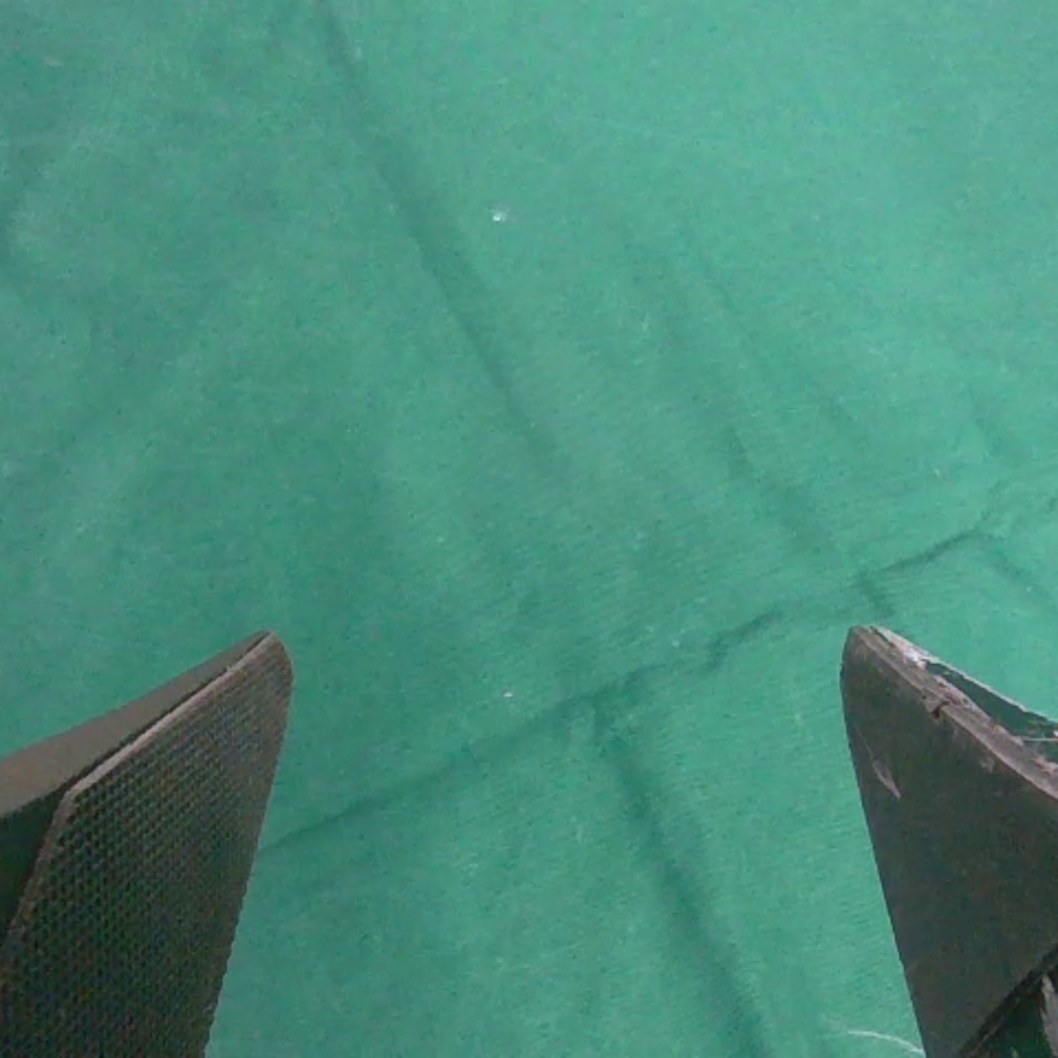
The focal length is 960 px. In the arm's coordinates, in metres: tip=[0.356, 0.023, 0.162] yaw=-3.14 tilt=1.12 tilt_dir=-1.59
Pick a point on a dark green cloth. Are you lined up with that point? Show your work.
Dark green cloth: at (552, 351)
Going straight down, the gripper lands at: (544, 712)
Gap right in the picture ≈ 0.001 m
Gap up in the picture ≈ 0.115 m
Picture right, in the arm's axes = (cos(yaw), sin(yaw)) = (cos(-3.14), sin(-3.14)) = (-1.000, -0.002)
Picture up, in the arm's axes = (-sin(yaw), cos(yaw)) = (0.002, -1.000)
Move = gap right · picture right + gap up · picture up = 0.001 · (-1.000, -0.002) + 0.115 · (0.002, -1.000) = (-0.001, -0.115) m
Goal = tip + move = (0.356, 0.023) + (-0.001, -0.115) = (0.355, -0.092) m
Distance to move = √((-0.001)² + (-0.115)²) = 0.115 m
Lined up (within 0.02 m)? 0.115 ≥ 0.02, so no
